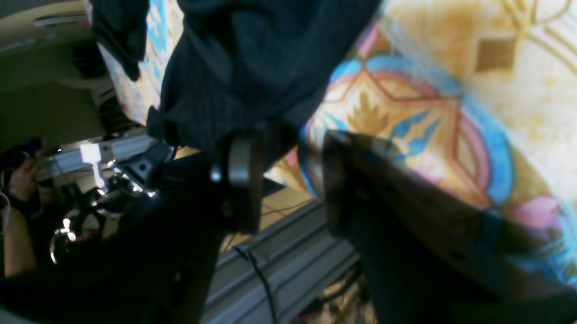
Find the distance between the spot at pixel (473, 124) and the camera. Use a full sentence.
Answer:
The distance from the camera to the spot at pixel (473, 124) is 0.069 m.
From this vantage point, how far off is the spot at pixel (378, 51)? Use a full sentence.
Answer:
The z-distance from the camera to the spot at pixel (378, 51) is 0.083 m.
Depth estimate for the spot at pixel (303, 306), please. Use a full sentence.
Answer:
The camera is separated from the spot at pixel (303, 306) by 0.218 m.
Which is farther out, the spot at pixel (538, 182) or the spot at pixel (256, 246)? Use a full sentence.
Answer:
For the spot at pixel (538, 182) versus the spot at pixel (256, 246), the deeper object is the spot at pixel (256, 246).
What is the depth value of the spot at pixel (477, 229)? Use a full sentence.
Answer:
The distance from the camera to the spot at pixel (477, 229) is 0.074 m.
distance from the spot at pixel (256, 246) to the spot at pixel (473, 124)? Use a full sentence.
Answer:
As the crow flies, the spot at pixel (256, 246) to the spot at pixel (473, 124) is 0.206 m.
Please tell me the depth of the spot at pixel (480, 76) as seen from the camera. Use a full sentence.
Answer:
The spot at pixel (480, 76) is at a depth of 0.064 m.
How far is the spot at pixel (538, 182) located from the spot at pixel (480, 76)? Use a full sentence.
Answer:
Taking depth into account, the spot at pixel (538, 182) and the spot at pixel (480, 76) are 0.031 m apart.
